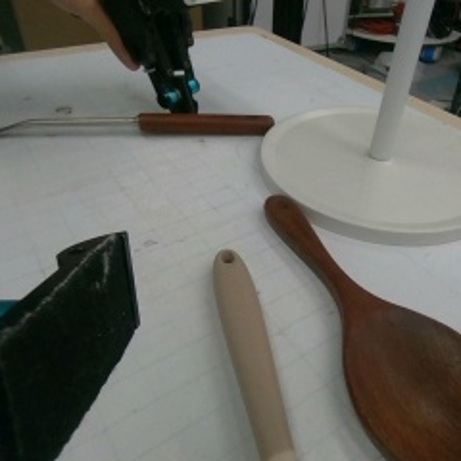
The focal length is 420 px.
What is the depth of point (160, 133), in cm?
39.5
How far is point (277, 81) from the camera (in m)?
0.52
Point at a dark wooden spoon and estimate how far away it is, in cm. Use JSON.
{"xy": [433, 398], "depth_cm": 18.7}
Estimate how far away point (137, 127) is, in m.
0.40
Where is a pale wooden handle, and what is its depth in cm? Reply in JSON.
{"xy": [235, 292], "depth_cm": 22.7}
